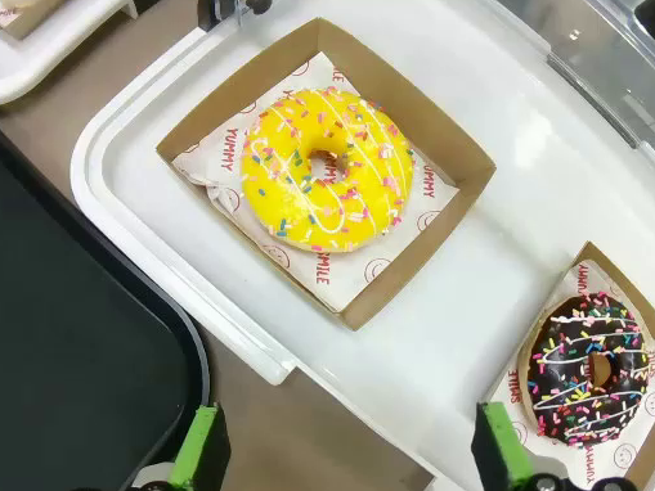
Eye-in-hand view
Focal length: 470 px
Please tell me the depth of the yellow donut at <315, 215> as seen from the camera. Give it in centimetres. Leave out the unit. 22.9
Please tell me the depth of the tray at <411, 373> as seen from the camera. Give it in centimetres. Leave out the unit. 24.8
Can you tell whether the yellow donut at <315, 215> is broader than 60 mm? Yes.
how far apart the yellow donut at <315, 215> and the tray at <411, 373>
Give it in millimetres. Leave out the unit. 100
